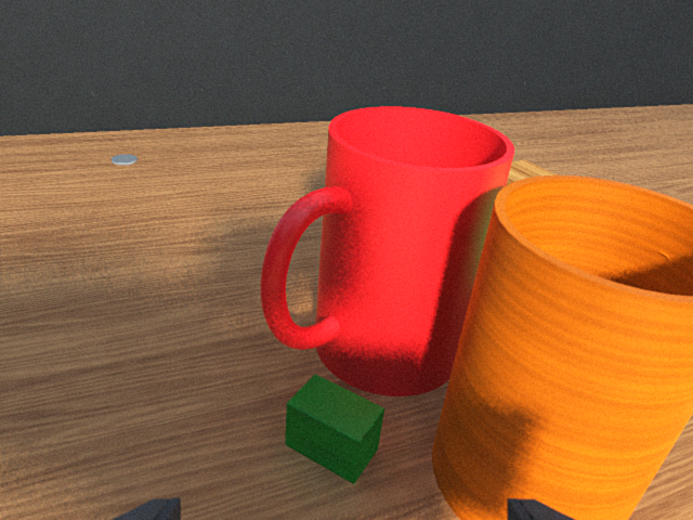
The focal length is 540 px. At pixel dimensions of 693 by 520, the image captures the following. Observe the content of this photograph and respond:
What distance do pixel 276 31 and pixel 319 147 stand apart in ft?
0.654

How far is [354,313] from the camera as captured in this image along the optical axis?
0.752 feet

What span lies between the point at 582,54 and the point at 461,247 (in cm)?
73.3

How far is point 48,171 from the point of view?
16.37 inches

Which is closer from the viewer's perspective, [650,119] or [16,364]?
[16,364]

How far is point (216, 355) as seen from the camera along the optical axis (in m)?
0.259

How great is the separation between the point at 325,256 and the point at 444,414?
3.24 inches

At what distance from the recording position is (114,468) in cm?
20.3

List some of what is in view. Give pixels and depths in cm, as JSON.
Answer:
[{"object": "coin", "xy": [123, 159], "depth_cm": 44.2}, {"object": "block", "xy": [334, 427], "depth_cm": 19.7}, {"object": "mug", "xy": [571, 351], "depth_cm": 14.1}]

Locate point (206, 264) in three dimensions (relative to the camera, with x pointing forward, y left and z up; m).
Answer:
(0.325, 0.085, -0.003)

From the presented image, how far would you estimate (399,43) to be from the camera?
2.241ft

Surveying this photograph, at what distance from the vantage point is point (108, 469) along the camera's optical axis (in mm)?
203

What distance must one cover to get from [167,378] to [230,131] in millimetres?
335

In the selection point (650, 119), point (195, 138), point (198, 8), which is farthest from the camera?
point (650, 119)

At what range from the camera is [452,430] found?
0.193 metres

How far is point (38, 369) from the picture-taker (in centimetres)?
24.2

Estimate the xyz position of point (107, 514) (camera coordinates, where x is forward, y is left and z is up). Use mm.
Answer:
(188, 84, -89)

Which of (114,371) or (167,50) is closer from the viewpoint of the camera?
(114,371)
